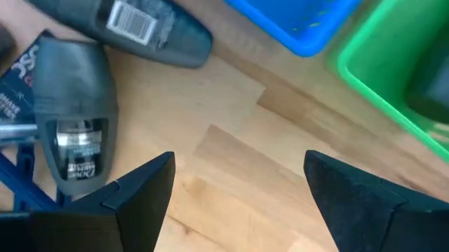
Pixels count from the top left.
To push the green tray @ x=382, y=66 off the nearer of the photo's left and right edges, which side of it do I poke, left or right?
left
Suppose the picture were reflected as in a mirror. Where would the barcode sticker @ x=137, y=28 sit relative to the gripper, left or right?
right
